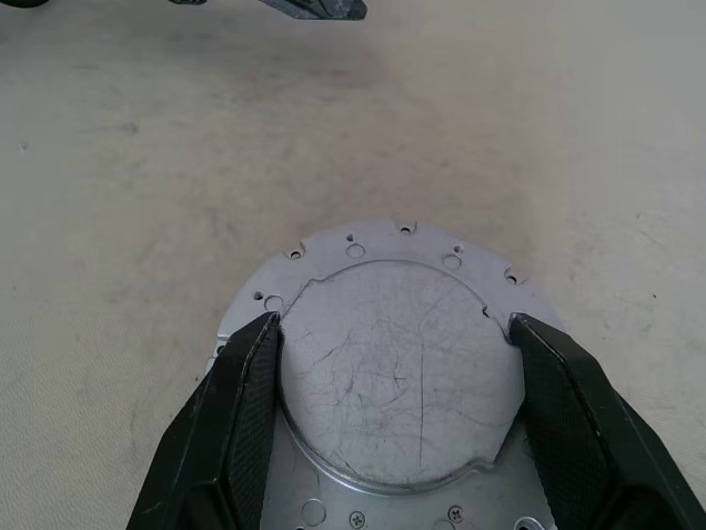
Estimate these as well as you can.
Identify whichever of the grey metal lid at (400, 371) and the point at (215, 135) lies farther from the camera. The point at (215, 135)
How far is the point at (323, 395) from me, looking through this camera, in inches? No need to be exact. Roughly 4 inches
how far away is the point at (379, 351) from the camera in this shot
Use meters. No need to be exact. Roughly 0.10 meters
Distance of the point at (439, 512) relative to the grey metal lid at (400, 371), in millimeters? Roughly 28 millimeters
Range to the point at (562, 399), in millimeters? Roughly 76 millimeters
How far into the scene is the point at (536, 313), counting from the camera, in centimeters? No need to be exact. Roughly 11 centimeters
